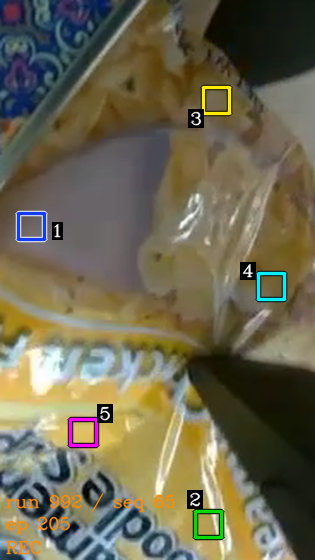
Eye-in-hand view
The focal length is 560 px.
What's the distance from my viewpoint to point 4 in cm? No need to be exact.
9 centimetres
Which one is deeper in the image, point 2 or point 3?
point 2
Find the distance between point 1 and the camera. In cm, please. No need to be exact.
7 centimetres
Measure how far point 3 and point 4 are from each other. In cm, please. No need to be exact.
3 centimetres
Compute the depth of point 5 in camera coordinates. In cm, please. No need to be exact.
9 centimetres
